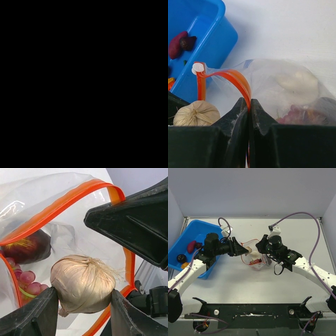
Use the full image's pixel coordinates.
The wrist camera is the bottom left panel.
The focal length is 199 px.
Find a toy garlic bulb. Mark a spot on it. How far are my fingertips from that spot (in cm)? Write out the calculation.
Where the fingertips would meet: at (83, 293), depth ≈ 14.9 cm
Toy garlic bulb: at (83, 281), depth ≈ 13.2 cm
Forward = object depth - fingertip depth = 13.2 - 14.9 = -1.7 cm
Right of the fingertips ≈ 0.0 cm
Down from the fingertips ≈ -0.9 cm
Distance = √(forward² + right² + down²) = √((-1.7)² + 0.0² + (-0.9)²) = 1.9 cm
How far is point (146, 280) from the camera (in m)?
0.707
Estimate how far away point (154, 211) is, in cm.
16.7
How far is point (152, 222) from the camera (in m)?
0.172
